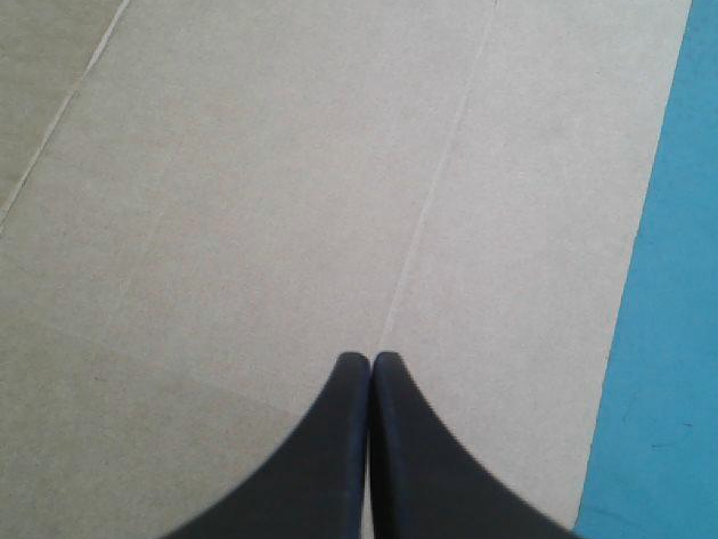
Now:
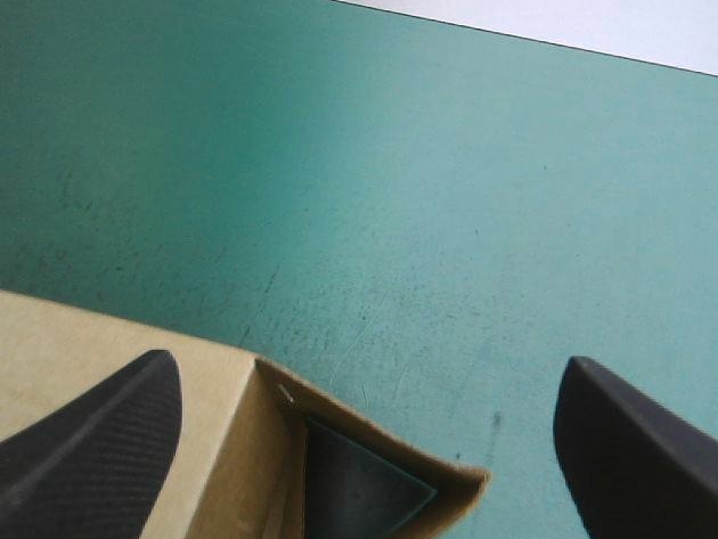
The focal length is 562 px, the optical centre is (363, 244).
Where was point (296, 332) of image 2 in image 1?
out of view
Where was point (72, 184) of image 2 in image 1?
out of view
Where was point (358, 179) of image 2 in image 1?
out of view
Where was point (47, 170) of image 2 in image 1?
out of view
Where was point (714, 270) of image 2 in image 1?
out of view
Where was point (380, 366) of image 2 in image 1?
out of view
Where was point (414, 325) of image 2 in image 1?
out of view
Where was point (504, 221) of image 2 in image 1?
out of view
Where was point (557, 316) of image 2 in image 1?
out of view
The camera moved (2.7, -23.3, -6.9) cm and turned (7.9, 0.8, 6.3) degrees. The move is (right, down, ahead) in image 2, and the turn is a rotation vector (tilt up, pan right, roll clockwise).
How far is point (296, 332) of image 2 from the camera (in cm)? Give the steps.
Same point in image 1: out of view, so can't triangulate
Depth by eye ≈ 42.3 cm
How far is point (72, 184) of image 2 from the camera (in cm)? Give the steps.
Same point in image 1: out of view, so can't triangulate
Depth by eye ≈ 46.9 cm
